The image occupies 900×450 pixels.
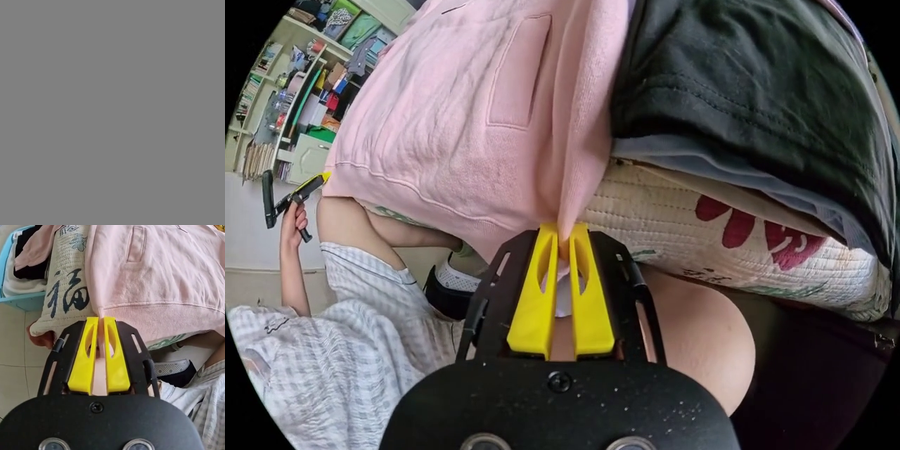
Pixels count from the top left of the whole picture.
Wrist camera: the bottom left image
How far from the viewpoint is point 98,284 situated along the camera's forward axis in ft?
0.715

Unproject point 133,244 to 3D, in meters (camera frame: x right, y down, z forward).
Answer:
(0.063, -0.250, 0.252)

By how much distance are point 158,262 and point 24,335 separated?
866mm

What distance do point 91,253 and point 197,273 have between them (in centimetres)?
35.5

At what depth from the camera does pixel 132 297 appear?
8.84 inches

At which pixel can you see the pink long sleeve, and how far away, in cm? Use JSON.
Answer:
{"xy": [153, 261], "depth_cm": 23.1}

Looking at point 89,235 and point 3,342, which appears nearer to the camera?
point 89,235

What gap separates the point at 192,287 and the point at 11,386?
44.12 inches

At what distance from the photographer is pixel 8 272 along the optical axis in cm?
43.4

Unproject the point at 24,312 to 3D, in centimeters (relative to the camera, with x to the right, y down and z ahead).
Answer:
(-63.1, -15.7, 68.2)

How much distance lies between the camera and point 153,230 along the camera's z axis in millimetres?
282

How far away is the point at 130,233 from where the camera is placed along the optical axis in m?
0.263

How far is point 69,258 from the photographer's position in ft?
0.783

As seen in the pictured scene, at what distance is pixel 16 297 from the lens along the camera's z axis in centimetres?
40.6

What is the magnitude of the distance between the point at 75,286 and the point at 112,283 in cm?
8.1

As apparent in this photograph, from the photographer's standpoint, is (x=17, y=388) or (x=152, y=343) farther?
(x=17, y=388)

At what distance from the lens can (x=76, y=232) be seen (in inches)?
9.97

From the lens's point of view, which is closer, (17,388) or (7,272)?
(7,272)
